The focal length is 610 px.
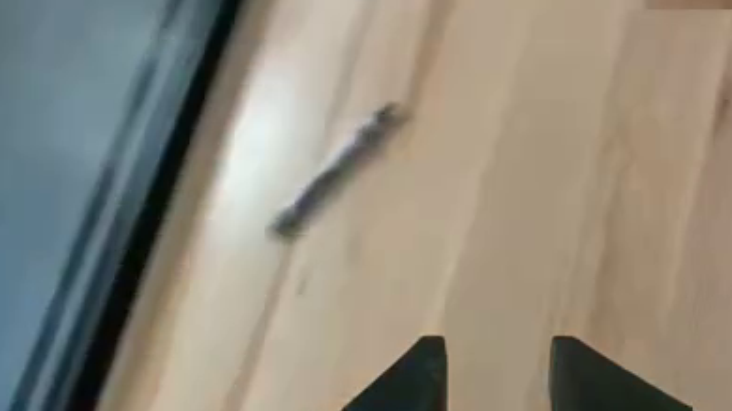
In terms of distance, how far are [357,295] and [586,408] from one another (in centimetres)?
21.3

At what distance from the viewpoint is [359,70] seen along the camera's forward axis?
13.12 inches

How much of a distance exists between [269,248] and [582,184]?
162mm

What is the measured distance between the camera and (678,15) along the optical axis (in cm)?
25.3

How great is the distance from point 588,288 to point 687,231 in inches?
1.73

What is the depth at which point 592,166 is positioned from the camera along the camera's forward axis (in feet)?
0.82

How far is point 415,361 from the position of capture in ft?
0.30

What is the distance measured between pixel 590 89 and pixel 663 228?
72 millimetres

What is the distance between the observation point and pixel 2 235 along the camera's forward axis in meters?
2.08

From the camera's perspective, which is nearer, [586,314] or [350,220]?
[586,314]

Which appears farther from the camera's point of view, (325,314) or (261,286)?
(261,286)

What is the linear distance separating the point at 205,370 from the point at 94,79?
2013mm

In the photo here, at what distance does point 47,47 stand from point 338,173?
233.1 cm

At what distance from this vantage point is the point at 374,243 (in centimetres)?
29.2

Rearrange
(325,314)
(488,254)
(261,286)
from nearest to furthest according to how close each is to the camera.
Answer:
(488,254) < (325,314) < (261,286)

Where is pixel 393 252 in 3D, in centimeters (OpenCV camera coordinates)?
(1.3, 2.2, 28.5)

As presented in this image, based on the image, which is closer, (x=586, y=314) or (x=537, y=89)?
(x=586, y=314)

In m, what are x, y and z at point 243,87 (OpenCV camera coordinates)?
(-0.070, -0.068, 0.373)

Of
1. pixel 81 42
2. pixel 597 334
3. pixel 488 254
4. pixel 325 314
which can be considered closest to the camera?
pixel 597 334

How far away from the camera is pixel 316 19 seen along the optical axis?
36.1cm

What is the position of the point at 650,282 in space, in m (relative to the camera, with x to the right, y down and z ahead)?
(0.110, 0.029, 0.222)

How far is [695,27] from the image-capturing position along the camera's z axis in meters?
0.25

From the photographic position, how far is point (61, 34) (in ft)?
7.56
